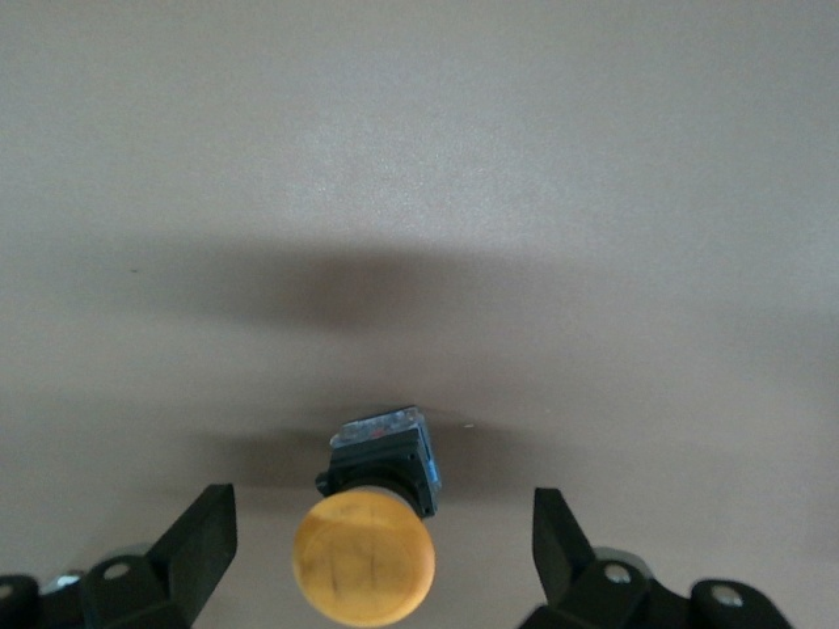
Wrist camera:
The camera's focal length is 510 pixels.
how far is the yellow button at (362, 547) off the gripper centerline, left or right?
Left: 0.005 m.
What's the distance to the yellow button at (362, 547) from the camera position?
About 0.132 m.
